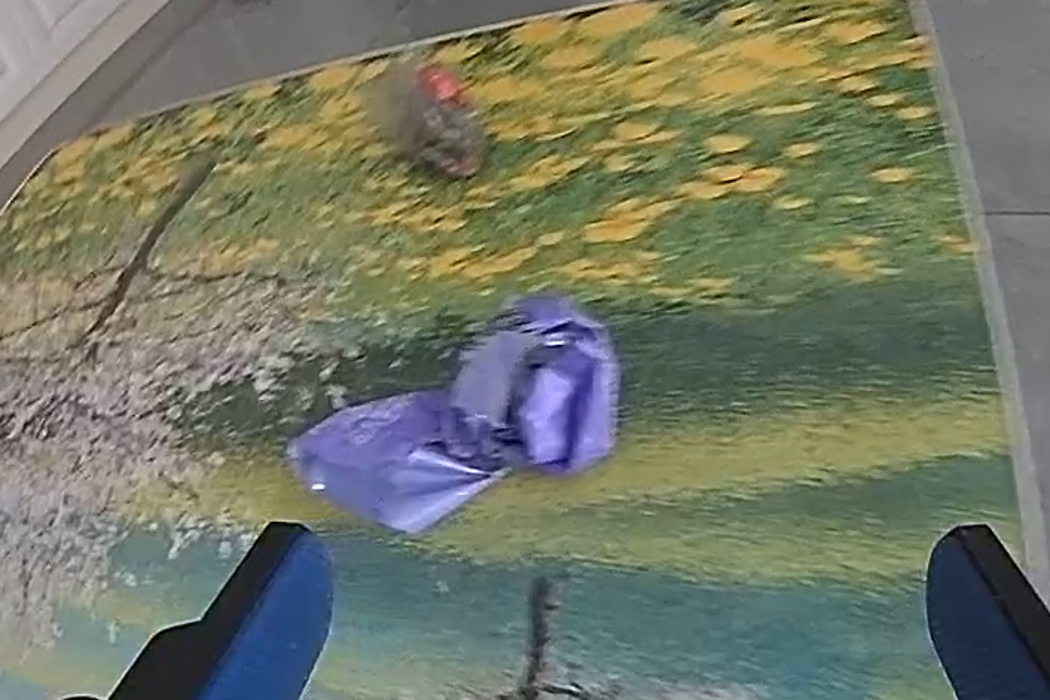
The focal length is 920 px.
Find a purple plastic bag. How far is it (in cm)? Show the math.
Pixel: (533, 399)
Endpoints: (349, 509), (611, 348)
Span in the image = sqrt((611 - 349)^2 + (509 - 348)^2) = 308 px
Real span: about 8.8 cm
Distance from the camera = focal length * real span / span in the image = 920 * 8.8 / 308 = 26.3 cm
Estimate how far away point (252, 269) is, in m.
0.386
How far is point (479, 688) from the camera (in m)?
0.220
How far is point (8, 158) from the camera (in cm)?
185.0
